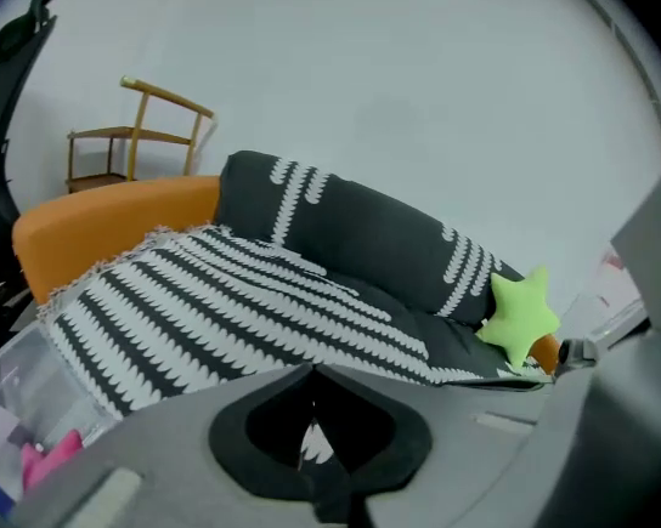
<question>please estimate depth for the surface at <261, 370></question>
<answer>22.2 centimeters</answer>
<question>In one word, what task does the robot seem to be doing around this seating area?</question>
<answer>Tidying</answer>
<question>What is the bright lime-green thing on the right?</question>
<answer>A star-shaped cushion</answer>
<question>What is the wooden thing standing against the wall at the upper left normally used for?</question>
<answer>It is normally used for sitting on.</answer>
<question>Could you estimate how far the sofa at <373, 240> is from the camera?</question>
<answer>56.0 centimeters</answer>
